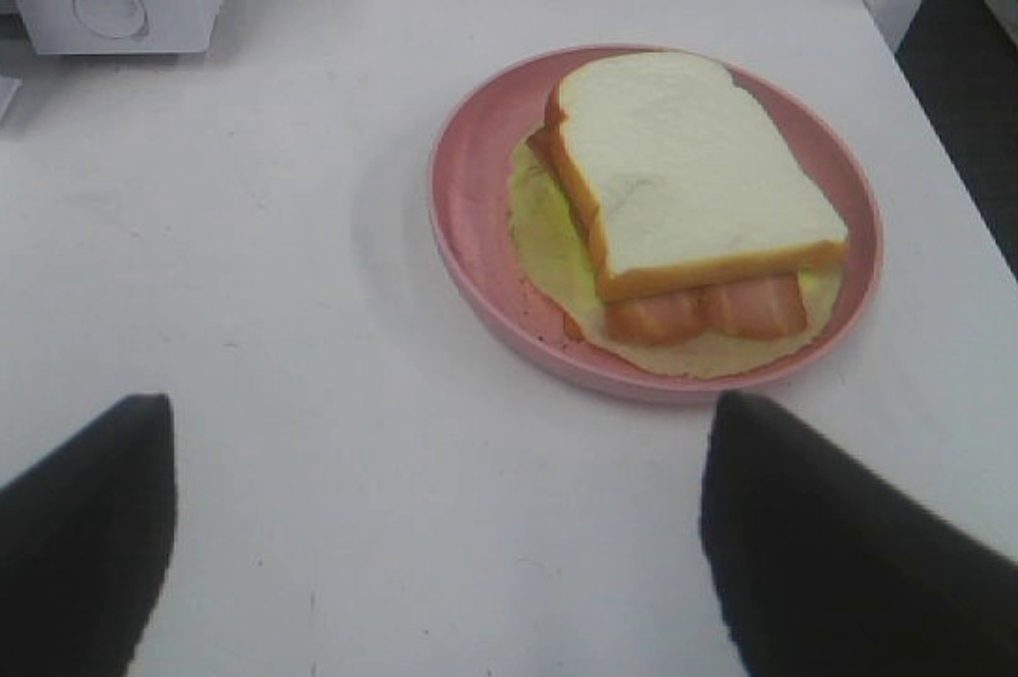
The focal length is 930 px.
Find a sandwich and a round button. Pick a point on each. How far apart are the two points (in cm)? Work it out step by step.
Sandwich: at (670, 221), depth ≈ 39.7 cm
Round button: at (109, 10), depth ≈ 48.3 cm
Gap across the image ≈ 28.9 cm
Depth gap = 48.3 − 39.7 = 8.6 cm
Straight-line distance = √(gap across the image² + depth gap²) = √(28.9² + 8.6²) = 30.2 cm
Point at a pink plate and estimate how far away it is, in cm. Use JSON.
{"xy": [470, 159], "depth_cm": 46.8}
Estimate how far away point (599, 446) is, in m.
0.386
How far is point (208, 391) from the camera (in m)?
0.398
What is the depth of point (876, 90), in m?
0.532
